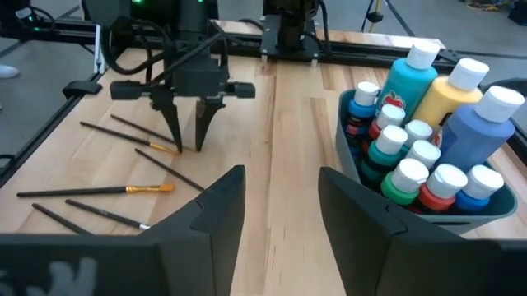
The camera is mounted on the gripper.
Q: If the arm carries something sideways from the thin dark-handled paintbrush at x=110, y=131 to the tall blue bottle at x=412, y=74, which direction does it move across the picture, left or right?
A: right
Q: If the robot finishes with the thin dark-handled paintbrush at x=110, y=131 and moves on to the tall blue bottle at x=412, y=74, is its sideways motion in the image to the left or right?
A: right
